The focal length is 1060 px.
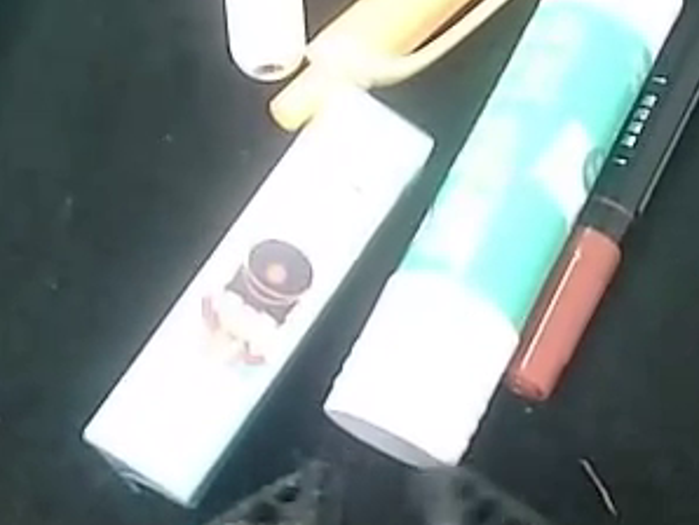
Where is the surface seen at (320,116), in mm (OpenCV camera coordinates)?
(-4, -21, 154)

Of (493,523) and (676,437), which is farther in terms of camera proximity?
(676,437)

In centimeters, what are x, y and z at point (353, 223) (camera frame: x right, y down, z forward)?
(0.1, -0.5, 14.8)

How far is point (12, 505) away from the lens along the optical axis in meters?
0.147

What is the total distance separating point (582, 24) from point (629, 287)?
41 millimetres

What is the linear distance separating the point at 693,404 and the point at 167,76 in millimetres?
96

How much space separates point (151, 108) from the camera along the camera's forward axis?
0.545 feet

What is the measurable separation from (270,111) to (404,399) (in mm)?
52

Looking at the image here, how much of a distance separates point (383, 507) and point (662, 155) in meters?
0.071

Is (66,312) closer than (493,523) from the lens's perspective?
No

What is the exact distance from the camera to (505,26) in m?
0.176

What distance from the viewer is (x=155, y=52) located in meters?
0.169

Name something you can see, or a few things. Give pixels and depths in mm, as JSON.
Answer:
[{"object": "glue stick", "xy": [498, 195], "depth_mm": 152}]

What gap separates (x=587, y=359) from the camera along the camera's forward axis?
0.163m

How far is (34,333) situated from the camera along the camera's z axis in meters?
0.154

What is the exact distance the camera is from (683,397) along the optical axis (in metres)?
0.164

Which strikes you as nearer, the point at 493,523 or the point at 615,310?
the point at 493,523

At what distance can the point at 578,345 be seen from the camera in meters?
0.164
